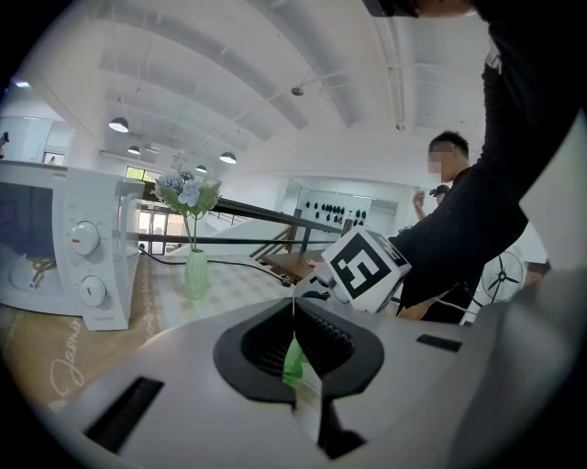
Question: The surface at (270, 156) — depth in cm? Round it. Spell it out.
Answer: three hundred ninety-four centimetres

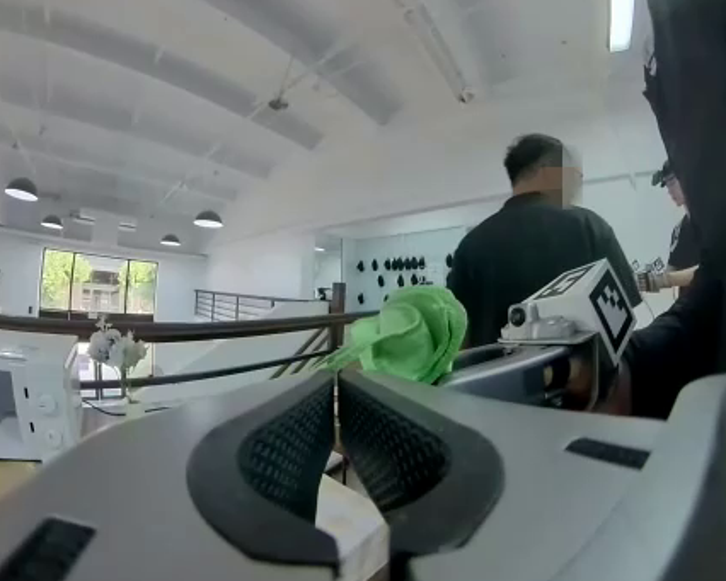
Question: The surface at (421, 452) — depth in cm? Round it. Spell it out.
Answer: seven centimetres

